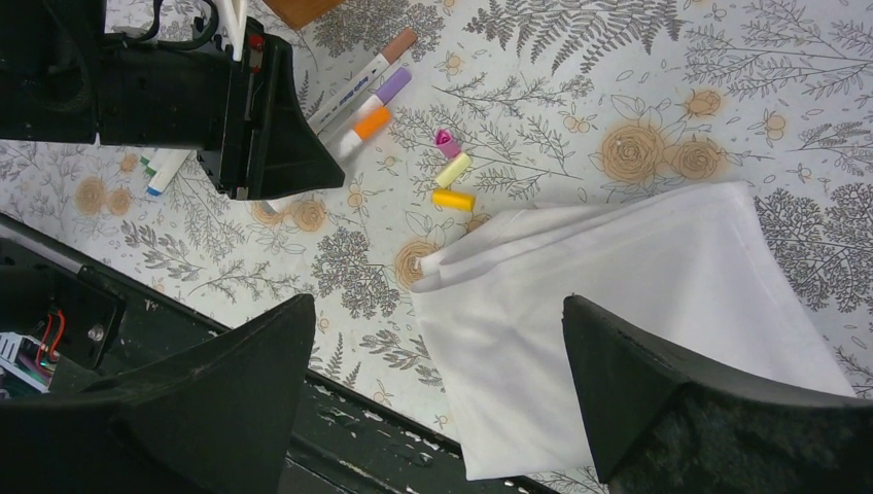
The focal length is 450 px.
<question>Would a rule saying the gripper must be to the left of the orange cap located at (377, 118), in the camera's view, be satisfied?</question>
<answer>no</answer>
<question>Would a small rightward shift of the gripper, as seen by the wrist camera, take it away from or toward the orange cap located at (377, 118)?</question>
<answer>away from</answer>
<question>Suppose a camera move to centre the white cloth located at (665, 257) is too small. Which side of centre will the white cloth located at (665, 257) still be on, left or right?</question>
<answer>right</answer>
